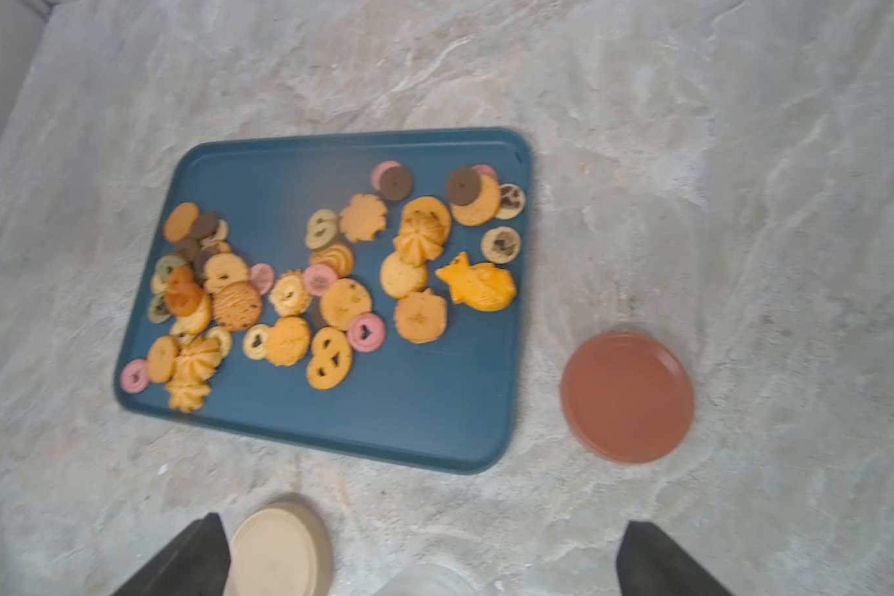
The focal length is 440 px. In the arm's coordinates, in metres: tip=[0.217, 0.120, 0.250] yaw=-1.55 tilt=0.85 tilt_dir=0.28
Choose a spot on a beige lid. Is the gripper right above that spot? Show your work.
Beige lid: pixel (278, 568)
Spot straight below the gripper: (518, 486)
Gap right in the image ~ -0.185 m
Gap up in the image ~ -0.058 m
Image right, in the arm's axes = (cos(yaw), sin(yaw)) = (cos(-1.55), sin(-1.55)) = (0.021, -1.000)
Image up, in the arm's axes = (-sin(yaw), cos(yaw)) = (1.000, 0.021)
Move = gap right * image right + gap up * image up = -0.185 * (0.021, -1.000) + (-0.058) * (1.000, 0.021) = (-0.062, 0.184) m
Goal = tip + move = (0.217, 0.120) + (-0.062, 0.184) = (0.155, 0.304) m
Distance to move = sqrt((-0.062)**2 + 0.184**2) = 0.194 m
Lined up (within 0.02 m)? 0.194 >= 0.02, so no
